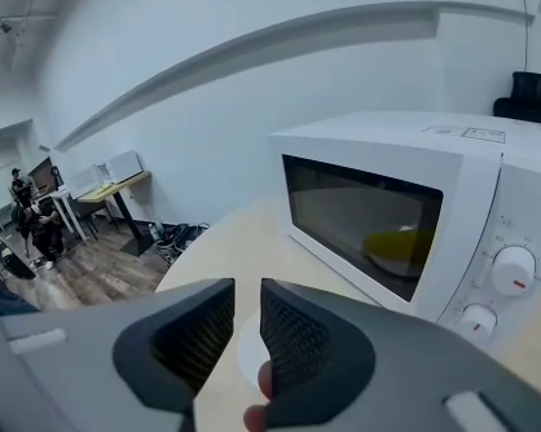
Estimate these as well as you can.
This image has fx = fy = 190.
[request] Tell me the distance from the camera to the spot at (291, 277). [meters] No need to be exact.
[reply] 0.39 meters
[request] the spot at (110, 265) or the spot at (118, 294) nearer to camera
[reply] the spot at (118, 294)
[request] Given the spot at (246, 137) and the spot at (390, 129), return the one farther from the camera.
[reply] the spot at (246, 137)
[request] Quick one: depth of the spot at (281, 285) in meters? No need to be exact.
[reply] 0.10 meters
